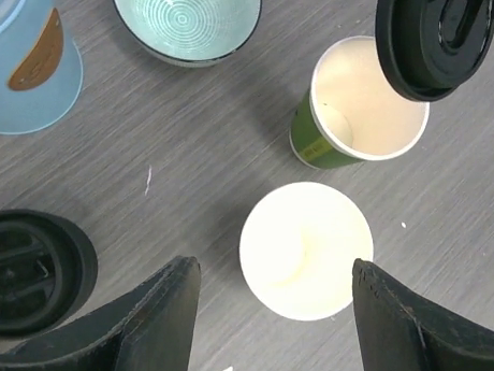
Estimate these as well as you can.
[INFO] end effector approach distance the black lid (meters): 0.136
[INFO] remaining stroke from fingertips to the pale green bowl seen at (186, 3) (meters): 0.289
[INFO] the black lid horizontal side vs hand: right
